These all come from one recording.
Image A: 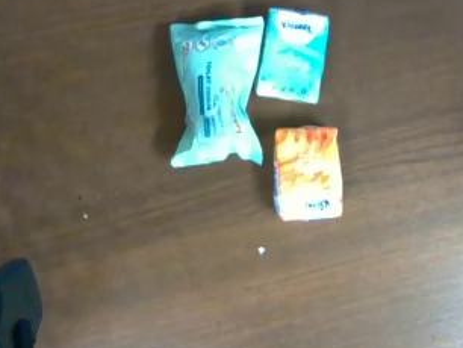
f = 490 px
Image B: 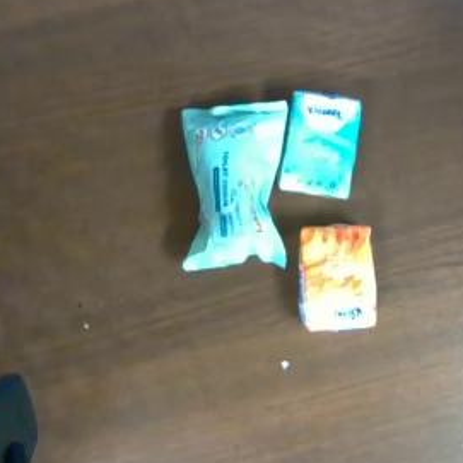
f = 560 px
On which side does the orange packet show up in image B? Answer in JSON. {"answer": "right"}
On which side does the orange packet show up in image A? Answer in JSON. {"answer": "right"}
